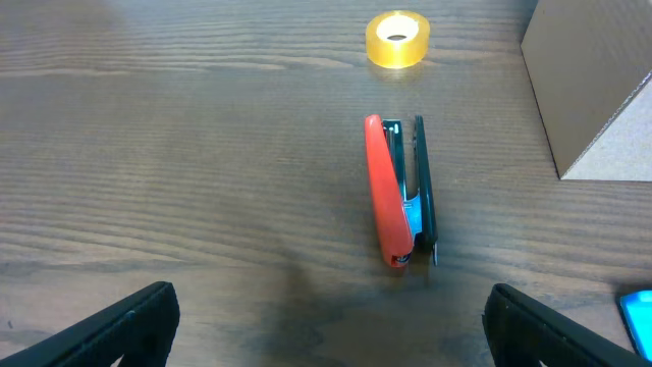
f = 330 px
**Question:** Sweeping your gaze down the frame from its upper edge, which would you notice first, the tape roll or the stapler?
[1] the stapler
[2] the tape roll
**Answer:** [2] the tape roll

**Question:** A robot reported the stapler as the less distant object compared with the tape roll. Was that report accurate?
[1] yes
[2] no
**Answer:** [1] yes

**Question:** Which of the tape roll or the stapler would a ball rolled straight from the camera at constant speed hit first, if aimed at each in turn?
[1] the stapler
[2] the tape roll
**Answer:** [1] the stapler

**Question:** If the robot must leave behind whichever item appears nearer the bottom of the photo, which of the stapler or the tape roll does it take?
[1] the tape roll
[2] the stapler
**Answer:** [1] the tape roll

